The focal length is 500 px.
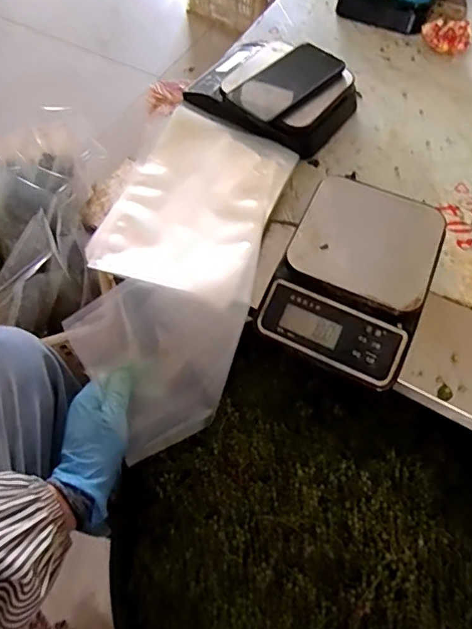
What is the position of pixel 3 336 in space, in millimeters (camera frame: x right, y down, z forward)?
(-231, 19, 499)

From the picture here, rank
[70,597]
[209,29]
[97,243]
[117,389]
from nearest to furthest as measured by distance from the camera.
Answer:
[117,389]
[97,243]
[70,597]
[209,29]

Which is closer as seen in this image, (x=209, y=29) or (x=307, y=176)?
(x=307, y=176)

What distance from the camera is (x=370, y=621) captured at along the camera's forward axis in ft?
1.622

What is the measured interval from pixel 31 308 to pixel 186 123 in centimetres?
31.0

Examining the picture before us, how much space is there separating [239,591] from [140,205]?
0.406m

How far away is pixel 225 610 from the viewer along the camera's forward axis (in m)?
0.494

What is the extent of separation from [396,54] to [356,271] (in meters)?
0.462

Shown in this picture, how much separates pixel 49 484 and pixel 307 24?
2.595ft

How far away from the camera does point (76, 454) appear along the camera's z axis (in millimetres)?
468

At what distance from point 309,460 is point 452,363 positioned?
7.10 inches

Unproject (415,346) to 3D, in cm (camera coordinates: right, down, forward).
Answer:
(18.7, 3.0, 53.8)

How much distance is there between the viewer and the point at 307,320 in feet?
1.738

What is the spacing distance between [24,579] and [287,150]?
21.05 inches

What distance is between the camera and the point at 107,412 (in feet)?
1.609

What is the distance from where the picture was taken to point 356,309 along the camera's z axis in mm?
521

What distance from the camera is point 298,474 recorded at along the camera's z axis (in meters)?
0.533

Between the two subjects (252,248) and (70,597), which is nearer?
(252,248)

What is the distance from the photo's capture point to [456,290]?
22.35 inches

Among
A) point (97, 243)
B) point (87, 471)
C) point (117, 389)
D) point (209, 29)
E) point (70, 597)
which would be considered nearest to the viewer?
point (87, 471)

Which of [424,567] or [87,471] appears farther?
[424,567]

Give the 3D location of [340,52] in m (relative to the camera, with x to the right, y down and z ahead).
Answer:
(0.170, -0.429, 0.768)

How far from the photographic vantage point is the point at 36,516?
1.387 ft
